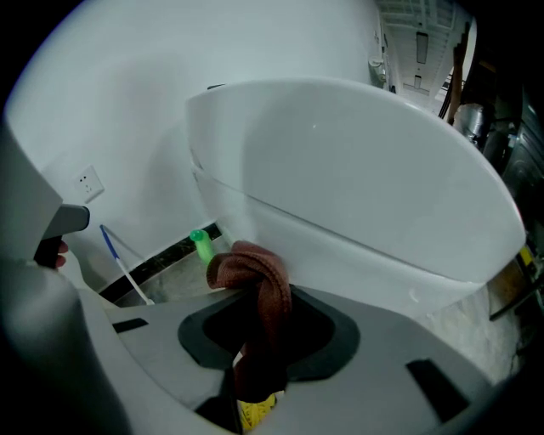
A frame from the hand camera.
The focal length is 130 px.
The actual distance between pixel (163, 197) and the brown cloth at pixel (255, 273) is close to 17.4 in.
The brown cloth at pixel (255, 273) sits 3.8 in from the camera.
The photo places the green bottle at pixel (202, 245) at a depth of 13.2 in.
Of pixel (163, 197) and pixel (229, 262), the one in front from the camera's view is pixel (229, 262).
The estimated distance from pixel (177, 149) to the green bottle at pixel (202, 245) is 11.8 in.
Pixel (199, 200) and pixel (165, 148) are 8.4 in apart.
